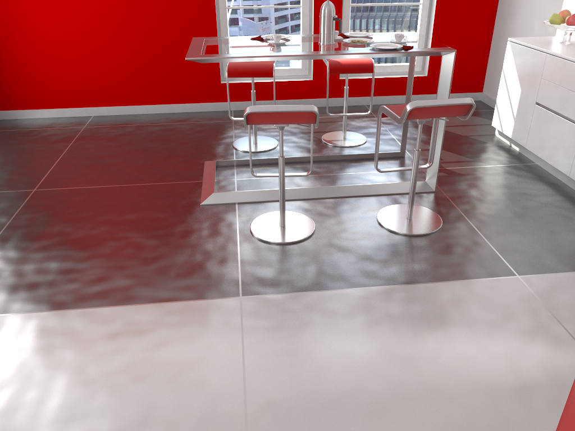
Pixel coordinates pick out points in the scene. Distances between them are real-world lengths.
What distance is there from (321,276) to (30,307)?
150 cm

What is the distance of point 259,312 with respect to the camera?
2.45 meters

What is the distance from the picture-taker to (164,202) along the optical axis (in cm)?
353

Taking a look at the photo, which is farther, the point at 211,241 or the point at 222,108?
the point at 222,108

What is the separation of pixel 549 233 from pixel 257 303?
1.90 m

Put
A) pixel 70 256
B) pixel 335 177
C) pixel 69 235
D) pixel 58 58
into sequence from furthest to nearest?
1. pixel 58 58
2. pixel 335 177
3. pixel 69 235
4. pixel 70 256

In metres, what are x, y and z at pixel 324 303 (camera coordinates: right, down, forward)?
(0.19, 0.44, 2.51)

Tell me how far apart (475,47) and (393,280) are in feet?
12.8

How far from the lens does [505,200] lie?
3510 millimetres

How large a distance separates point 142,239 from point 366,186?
1.61 meters

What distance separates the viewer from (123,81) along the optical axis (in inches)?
207

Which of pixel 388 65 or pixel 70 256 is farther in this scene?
pixel 388 65

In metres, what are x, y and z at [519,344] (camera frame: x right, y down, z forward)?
(1.04, 0.58, 2.24)

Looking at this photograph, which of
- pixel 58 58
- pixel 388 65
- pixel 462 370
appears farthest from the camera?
pixel 388 65

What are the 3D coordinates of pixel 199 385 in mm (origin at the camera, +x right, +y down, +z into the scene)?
(-360, 699, 2042)

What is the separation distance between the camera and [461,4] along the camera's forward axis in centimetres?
527

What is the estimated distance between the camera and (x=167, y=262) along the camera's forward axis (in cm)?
285

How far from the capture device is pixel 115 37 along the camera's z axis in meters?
5.06

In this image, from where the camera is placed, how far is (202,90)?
540 cm

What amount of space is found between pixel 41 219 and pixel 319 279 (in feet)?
6.40

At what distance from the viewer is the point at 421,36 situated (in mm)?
3658

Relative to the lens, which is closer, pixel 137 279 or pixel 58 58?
pixel 137 279

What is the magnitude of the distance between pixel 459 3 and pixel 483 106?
3.70ft
